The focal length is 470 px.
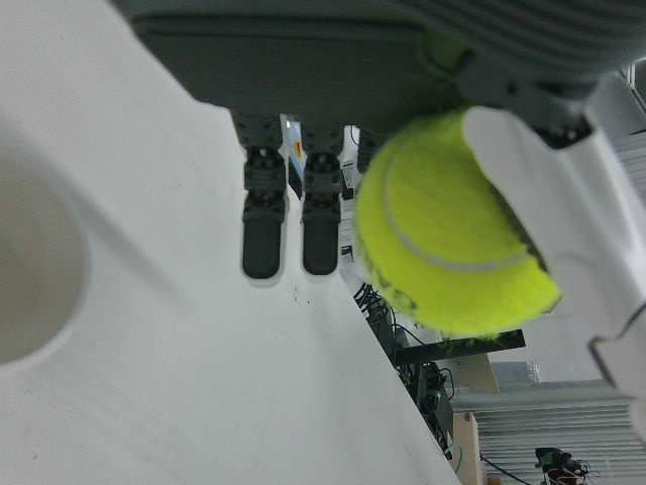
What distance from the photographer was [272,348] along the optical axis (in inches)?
20.63

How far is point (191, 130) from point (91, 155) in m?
0.13

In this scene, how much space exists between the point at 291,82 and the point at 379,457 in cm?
78.2

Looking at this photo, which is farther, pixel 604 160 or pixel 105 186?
pixel 105 186

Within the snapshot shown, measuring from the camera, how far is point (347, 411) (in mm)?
682

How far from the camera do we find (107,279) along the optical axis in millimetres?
336

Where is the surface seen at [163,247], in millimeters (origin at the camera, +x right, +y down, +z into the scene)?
(-136, 6, 394)

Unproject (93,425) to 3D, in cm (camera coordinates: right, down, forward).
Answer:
(-15.1, 12.1, 30.5)

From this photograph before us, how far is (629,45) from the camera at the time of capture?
63 mm

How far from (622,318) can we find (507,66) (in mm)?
46

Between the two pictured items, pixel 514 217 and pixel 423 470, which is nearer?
pixel 514 217

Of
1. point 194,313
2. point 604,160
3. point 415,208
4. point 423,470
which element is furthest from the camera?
point 423,470

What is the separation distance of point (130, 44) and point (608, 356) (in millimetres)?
430

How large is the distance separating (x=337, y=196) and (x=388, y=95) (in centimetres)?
11.3

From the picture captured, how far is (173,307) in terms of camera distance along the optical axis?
0.39 m

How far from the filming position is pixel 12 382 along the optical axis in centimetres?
26.3

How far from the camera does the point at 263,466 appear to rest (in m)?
0.47

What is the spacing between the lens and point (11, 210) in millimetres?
222

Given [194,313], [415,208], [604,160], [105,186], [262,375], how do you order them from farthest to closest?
[262,375] → [194,313] → [105,186] → [415,208] → [604,160]

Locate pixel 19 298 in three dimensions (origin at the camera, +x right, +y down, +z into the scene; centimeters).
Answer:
(-14.9, 2.8, 22.7)

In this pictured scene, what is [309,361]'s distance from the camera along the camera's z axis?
0.60 m

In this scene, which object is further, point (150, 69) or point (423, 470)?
point (423, 470)

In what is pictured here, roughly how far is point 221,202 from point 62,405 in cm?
25.0
